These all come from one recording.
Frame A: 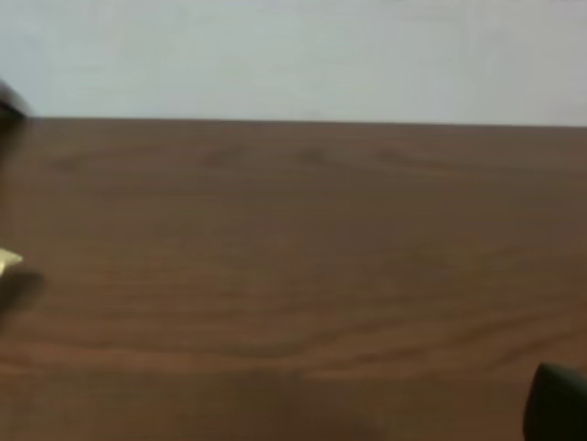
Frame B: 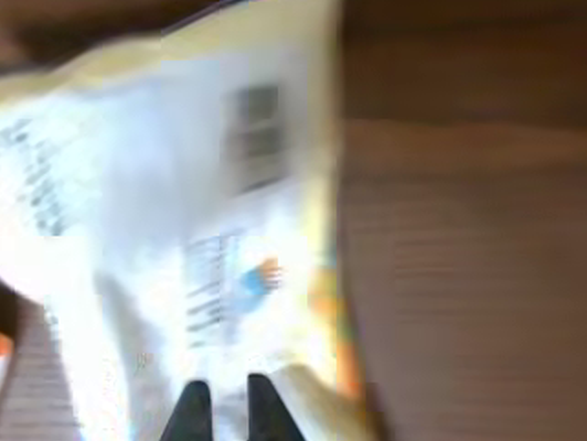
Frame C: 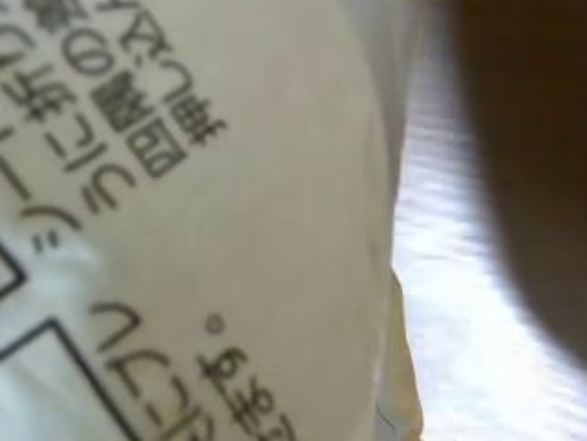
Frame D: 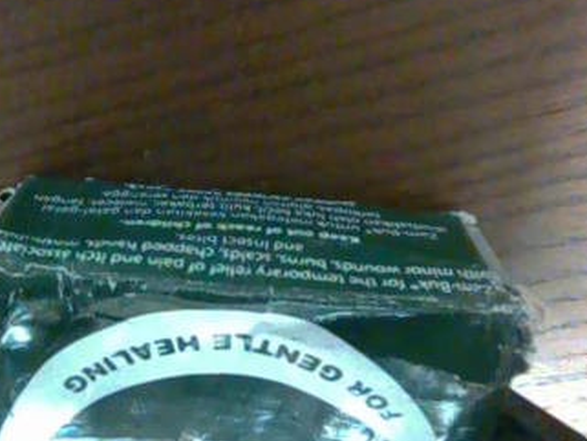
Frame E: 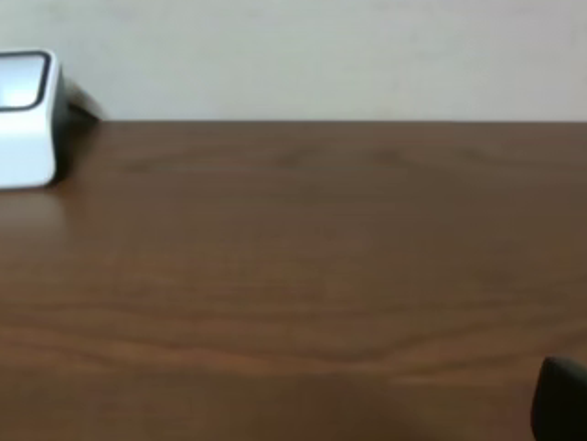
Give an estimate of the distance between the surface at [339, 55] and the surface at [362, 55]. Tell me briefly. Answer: Around 22 millimetres, point to point.
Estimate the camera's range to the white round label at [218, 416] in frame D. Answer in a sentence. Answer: I'd say 66 millimetres.
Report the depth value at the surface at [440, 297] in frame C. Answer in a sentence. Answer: The camera is 187 millimetres from the surface at [440, 297] in frame C.
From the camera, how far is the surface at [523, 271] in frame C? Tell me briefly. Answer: 171 millimetres from the camera.
